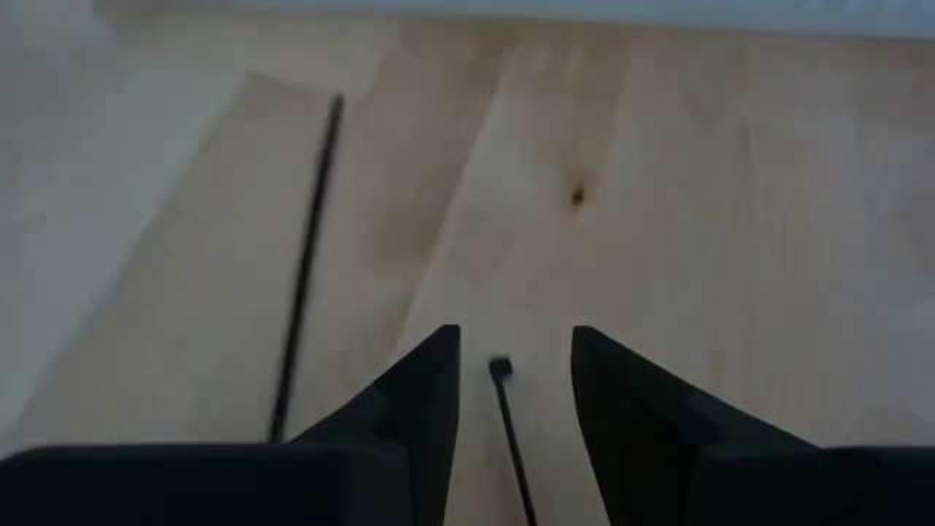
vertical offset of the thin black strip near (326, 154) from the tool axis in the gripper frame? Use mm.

Up 34 mm.

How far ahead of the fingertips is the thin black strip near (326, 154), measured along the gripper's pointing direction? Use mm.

67 mm.

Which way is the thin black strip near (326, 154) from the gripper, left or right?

Left.

